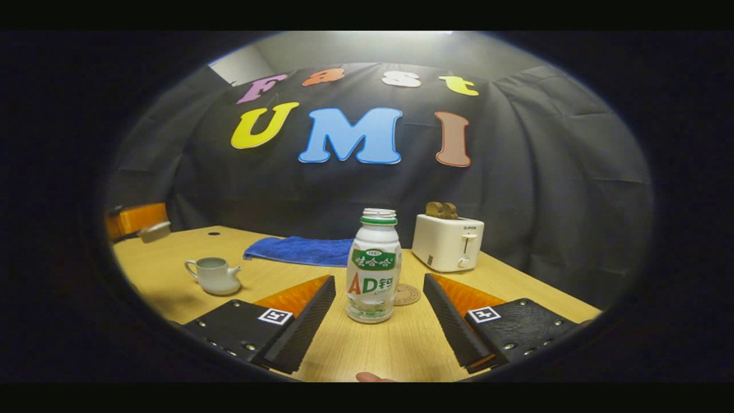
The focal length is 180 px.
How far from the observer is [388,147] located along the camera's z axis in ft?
1.836

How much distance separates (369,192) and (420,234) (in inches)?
8.82

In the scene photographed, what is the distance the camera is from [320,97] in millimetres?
553

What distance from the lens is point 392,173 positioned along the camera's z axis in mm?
567

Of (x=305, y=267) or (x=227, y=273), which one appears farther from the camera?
(x=305, y=267)

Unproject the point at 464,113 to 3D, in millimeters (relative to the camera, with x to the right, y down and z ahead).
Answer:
(412, -469, 533)

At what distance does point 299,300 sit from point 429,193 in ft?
1.819

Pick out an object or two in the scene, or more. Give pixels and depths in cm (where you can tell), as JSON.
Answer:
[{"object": "water bottle", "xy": [374, 266]}, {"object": "toaster", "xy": [448, 243], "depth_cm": 35.6}, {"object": "teapot", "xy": [212, 274]}, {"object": "coaster", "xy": [406, 294], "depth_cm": 26.7}, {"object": "towel", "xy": [297, 250], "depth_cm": 40.5}, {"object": "table", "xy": [372, 350]}]

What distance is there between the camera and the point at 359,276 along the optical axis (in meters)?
0.173

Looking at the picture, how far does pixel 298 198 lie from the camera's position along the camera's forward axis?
58.2 cm

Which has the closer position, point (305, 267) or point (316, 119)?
point (305, 267)

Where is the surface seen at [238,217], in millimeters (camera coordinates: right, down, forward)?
(-568, 38, 598)

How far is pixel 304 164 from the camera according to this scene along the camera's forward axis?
0.571 metres

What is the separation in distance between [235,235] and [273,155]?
1.254 ft

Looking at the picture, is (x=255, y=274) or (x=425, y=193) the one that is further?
(x=425, y=193)

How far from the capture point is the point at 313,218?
1.926 ft

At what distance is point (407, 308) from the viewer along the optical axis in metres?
0.223

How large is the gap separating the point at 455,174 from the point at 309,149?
0.529m
